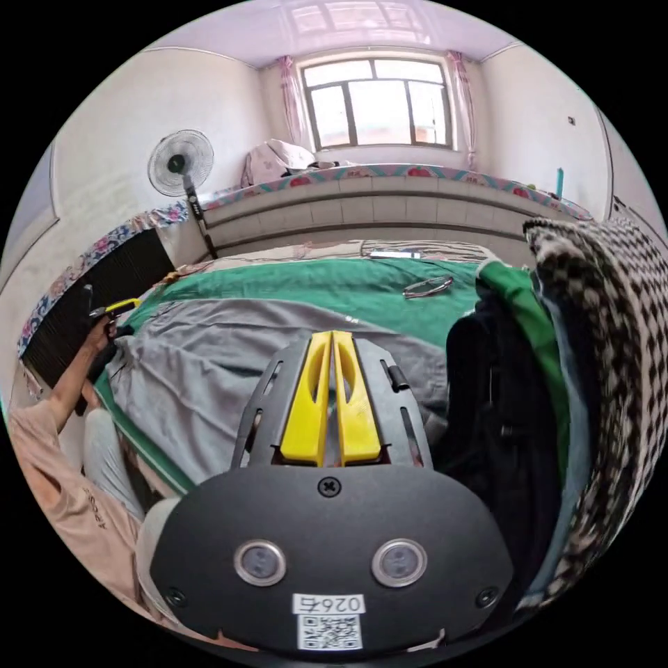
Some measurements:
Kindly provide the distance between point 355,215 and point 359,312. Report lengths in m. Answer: 1.25 m
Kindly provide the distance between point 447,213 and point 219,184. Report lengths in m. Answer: 2.50 m
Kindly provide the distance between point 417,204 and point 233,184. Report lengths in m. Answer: 2.33 m
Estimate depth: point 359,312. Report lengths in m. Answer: 0.52 m
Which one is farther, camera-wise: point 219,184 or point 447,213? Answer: point 219,184
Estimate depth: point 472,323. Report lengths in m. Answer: 0.21 m
